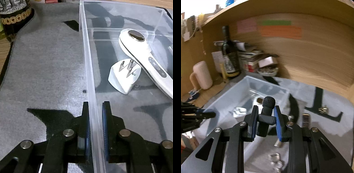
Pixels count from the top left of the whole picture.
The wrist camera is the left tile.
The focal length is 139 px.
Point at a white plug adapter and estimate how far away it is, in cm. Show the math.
Pixel: (125, 75)
Endpoints: (115, 88), (132, 59)
Apparent size = sqrt((132 - 115)**2 + (88 - 59)**2) = 34 px
Real size ~ 4.6 cm
Depth = focal length * real size / apparent size = 139 * 4.6 / 34 = 18.8 cm
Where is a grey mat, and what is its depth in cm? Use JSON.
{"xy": [43, 74], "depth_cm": 19.9}
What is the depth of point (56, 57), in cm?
22.2
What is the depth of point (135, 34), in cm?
21.7
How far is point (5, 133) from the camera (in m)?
0.14
